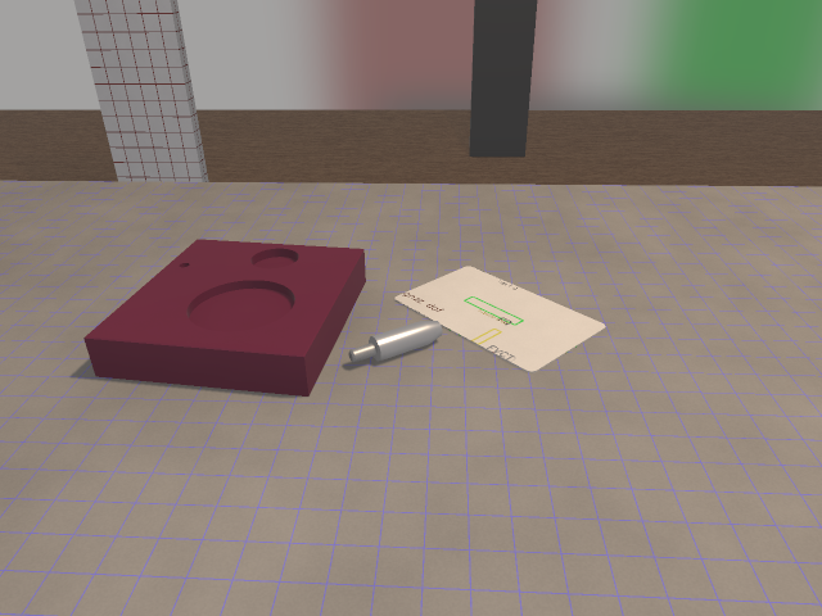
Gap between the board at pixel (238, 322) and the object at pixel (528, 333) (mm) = 18 mm
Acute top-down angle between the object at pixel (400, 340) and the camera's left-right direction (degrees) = 31 deg
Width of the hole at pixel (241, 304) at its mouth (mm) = 45 mm
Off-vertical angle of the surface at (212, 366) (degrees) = 0 deg
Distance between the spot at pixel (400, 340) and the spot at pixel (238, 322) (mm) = 68 mm
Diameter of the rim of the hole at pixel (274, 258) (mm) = 23 mm
